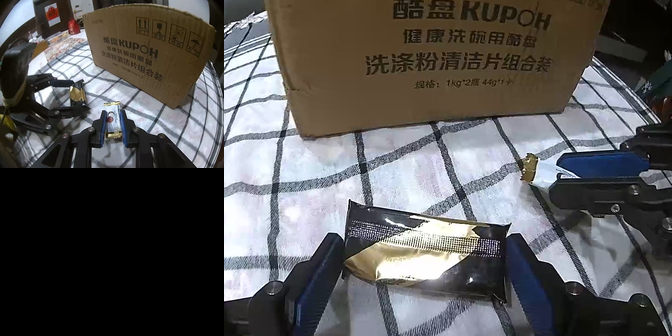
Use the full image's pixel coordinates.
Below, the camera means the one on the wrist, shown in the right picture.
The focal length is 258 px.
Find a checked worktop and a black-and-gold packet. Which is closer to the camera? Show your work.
Checked worktop: pixel (229, 178), depth ≈ 14.6 cm
Black-and-gold packet: pixel (426, 250), depth ≈ 11.2 cm
Depths: 11.2 < 14.6
Answer: black-and-gold packet
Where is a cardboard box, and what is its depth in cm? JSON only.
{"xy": [439, 15], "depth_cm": 12.2}
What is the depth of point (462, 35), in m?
0.135
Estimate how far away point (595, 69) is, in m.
0.310
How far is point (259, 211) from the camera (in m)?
0.134
